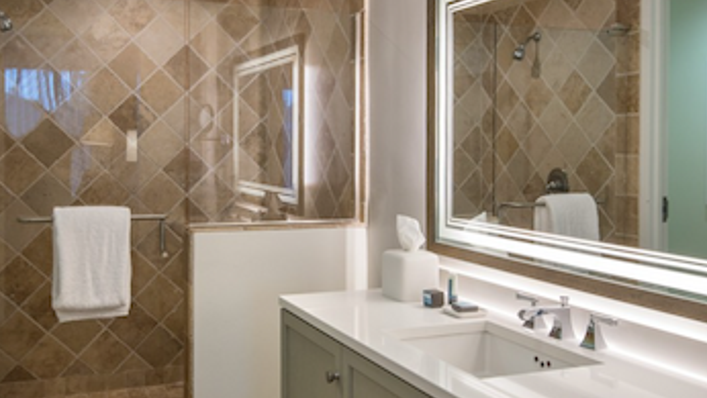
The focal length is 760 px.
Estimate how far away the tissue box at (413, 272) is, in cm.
238.5
